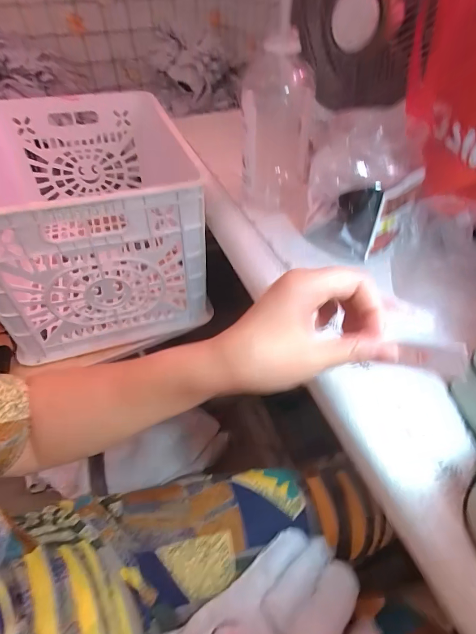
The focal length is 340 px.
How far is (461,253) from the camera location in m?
0.350

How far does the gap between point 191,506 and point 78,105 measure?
77.4cm

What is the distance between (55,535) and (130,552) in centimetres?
7.5

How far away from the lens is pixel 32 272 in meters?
0.458

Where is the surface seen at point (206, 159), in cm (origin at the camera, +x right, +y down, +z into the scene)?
(-7.5, -37.5, 81.3)

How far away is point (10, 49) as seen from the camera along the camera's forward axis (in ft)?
4.128

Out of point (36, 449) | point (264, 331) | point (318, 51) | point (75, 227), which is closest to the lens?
point (264, 331)

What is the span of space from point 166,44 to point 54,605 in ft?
6.213

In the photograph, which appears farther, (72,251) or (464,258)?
(72,251)

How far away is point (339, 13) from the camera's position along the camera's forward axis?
21.83 inches

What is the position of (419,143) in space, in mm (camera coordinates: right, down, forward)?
(182, -174, 344)

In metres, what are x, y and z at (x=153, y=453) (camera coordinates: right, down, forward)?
(-0.196, 0.316, 0.793)

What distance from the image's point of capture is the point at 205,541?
13.71 inches

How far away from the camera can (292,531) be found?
350 mm

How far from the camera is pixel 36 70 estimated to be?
127.6cm

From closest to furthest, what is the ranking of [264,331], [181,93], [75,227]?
[264,331], [75,227], [181,93]

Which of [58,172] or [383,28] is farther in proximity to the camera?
[58,172]

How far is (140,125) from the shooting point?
756mm

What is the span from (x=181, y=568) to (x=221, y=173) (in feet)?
2.435

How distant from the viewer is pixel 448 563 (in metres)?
0.219

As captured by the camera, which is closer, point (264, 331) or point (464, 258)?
point (264, 331)

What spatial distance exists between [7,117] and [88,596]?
0.818 m

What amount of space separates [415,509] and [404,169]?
0.314 metres
